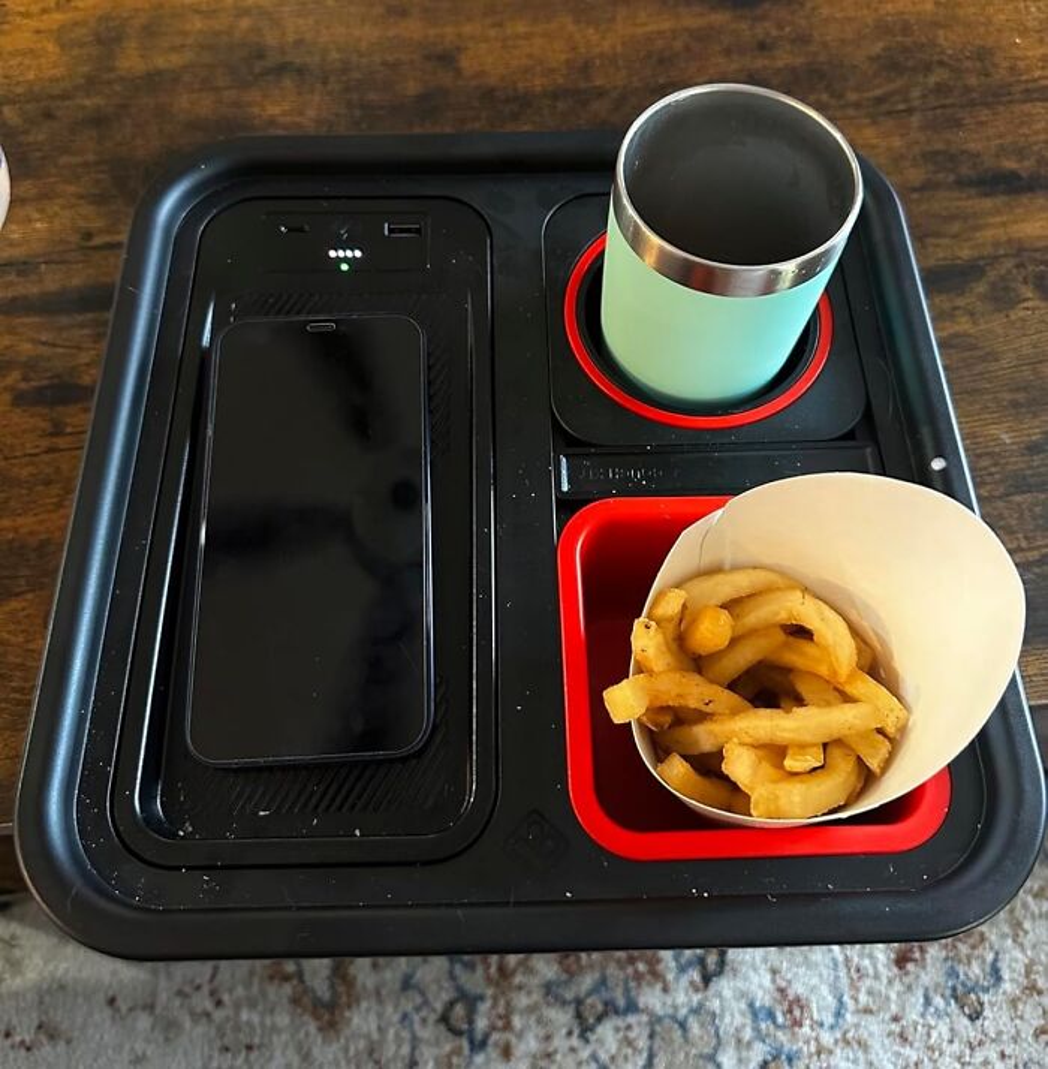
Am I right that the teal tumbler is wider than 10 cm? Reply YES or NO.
NO.
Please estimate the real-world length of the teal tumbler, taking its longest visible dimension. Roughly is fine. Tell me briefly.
It's 11 cm long.
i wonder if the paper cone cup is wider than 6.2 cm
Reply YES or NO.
YES.
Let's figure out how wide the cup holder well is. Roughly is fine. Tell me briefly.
9 cm, roughly.
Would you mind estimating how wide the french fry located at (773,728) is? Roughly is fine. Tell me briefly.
I'd say 1 cm.
